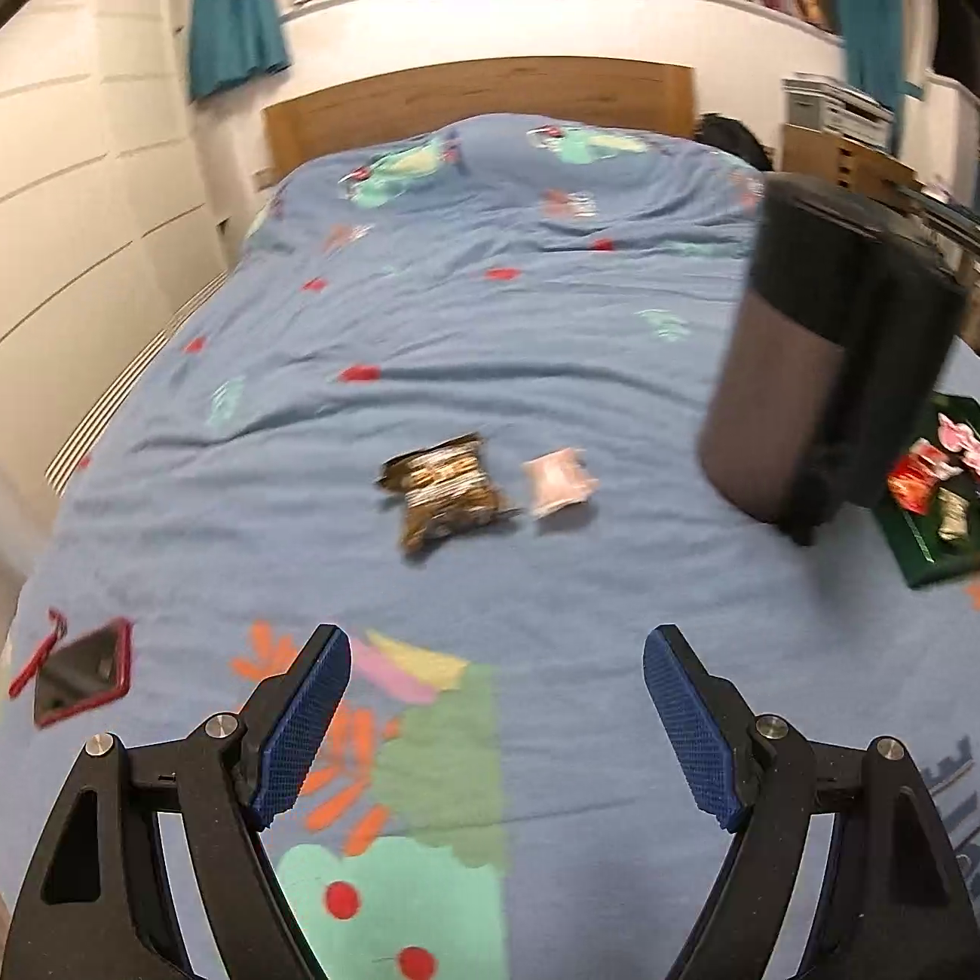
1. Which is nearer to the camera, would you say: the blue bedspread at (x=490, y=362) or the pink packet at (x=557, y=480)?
The pink packet.
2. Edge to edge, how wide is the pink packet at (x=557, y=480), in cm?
Approximately 4.2 cm.
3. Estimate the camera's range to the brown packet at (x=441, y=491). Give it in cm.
Approximately 30.8 cm.
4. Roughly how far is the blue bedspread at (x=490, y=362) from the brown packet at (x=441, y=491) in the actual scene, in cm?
Approximately 19.2 cm.
